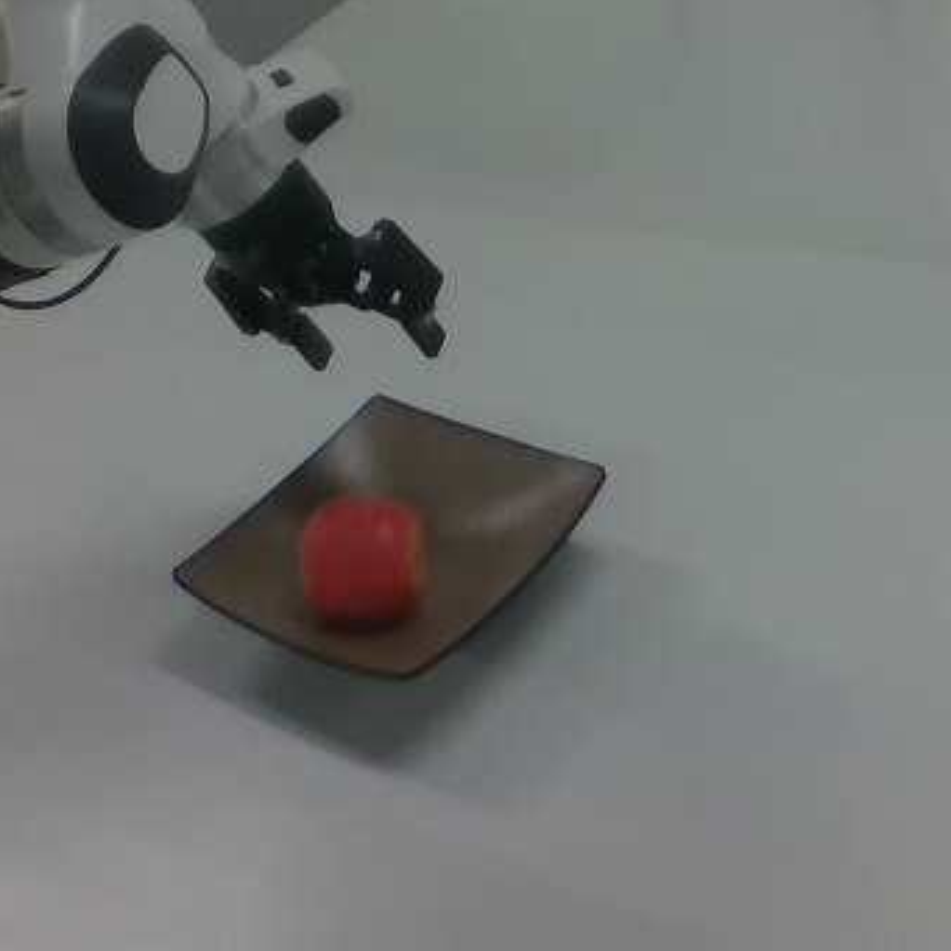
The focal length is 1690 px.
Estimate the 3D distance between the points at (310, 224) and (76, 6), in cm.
20.2
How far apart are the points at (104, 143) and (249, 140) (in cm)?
13.1
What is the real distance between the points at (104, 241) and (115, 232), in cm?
1.2
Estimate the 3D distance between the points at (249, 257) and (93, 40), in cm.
18.4
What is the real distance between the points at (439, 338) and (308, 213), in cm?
12.4
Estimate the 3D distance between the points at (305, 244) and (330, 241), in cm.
1.9
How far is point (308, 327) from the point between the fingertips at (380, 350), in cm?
5.1
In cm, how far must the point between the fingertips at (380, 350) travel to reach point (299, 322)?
5.6
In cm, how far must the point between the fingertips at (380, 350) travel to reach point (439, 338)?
5.7
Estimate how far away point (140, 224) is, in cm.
85.7
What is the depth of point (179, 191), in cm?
87.2
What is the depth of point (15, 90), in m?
0.849
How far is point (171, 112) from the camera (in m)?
0.866
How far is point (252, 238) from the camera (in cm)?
98.6
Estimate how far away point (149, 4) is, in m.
0.895
